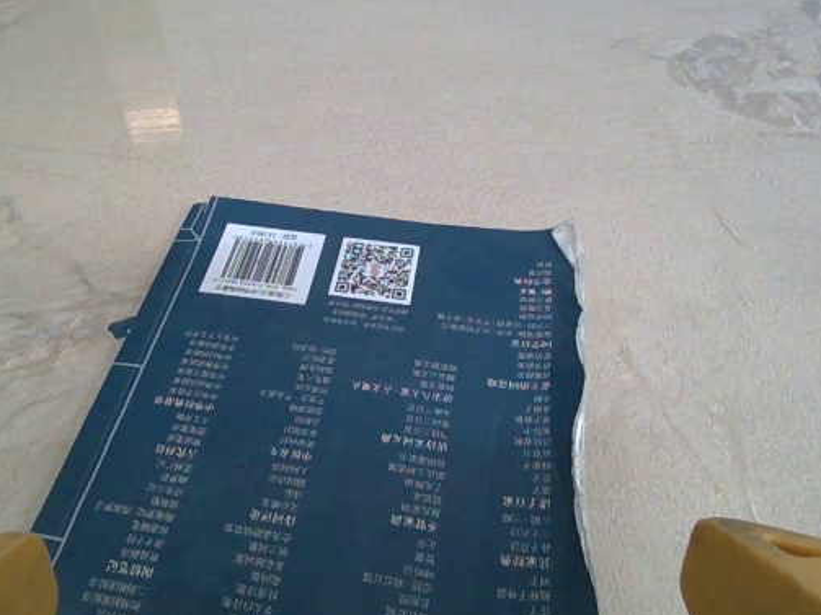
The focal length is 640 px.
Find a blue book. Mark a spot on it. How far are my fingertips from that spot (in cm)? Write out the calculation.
Where the fingertips would meet: at (361, 552), depth ~ 9.4 cm
Blue book: at (346, 488), depth ~ 16.0 cm
Forward = object depth - fingertip depth = 16.0 - 9.4 = 6.6 cm
Right of the fingertips ~ -0.3 cm
Down from the fingertips ~ 0.8 cm
Distance = sqrt(forward**2 + right**2 + down**2) = sqrt(6.6**2 + (-0.3)**2 + 0.8**2) = 6.7 cm
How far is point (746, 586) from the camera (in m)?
0.079
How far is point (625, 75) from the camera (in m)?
0.287
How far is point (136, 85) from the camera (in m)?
0.281
